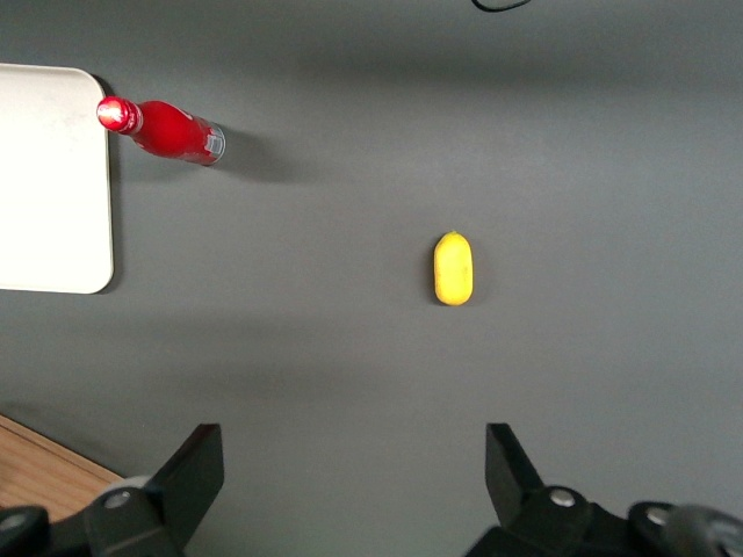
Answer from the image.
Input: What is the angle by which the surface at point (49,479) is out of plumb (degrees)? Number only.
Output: 51
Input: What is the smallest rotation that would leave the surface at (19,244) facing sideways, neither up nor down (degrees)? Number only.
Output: 90
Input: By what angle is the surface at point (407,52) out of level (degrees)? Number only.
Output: 0
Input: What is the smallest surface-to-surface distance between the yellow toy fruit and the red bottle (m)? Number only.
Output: 0.269
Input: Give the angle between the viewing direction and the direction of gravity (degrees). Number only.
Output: 9
